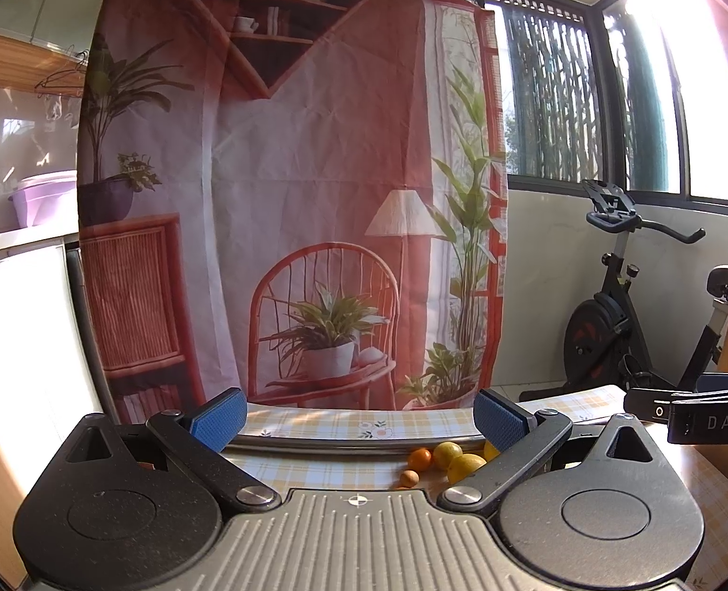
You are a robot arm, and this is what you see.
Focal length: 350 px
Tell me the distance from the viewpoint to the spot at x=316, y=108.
Approx. 709 mm
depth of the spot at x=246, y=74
Approx. 609 mm
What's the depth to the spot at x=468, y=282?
Approx. 1093 mm
